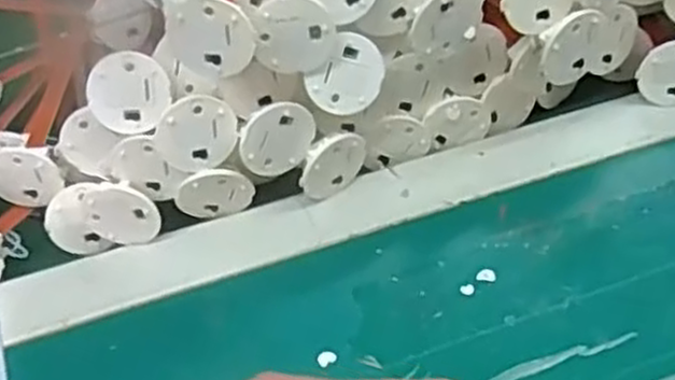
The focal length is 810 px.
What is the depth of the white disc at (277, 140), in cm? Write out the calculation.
Endpoints: (239, 138), (315, 138)
Actual size: about 3.6 cm
Apparent size = 315 - 239 = 76 px
Distance = focal length * actual size / apparent size = 810 * 3.6 / 76 = 38.4 cm
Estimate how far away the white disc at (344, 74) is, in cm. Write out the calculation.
Endpoints: (375, 44), (321, 110)
Actual size: about 4.1 cm
Apparent size = sqrt((375 - 321)^2 + (110 - 44)^2) = 85 px
Distance = focal length * actual size / apparent size = 810 * 4.1 / 85 = 39.1 cm
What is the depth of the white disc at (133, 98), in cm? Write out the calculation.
Endpoints: (85, 93), (171, 93)
Actual size: about 4.1 cm
Apparent size = 171 - 85 = 86 px
Distance = focal length * actual size / apparent size = 810 * 4.1 / 86 = 38.6 cm
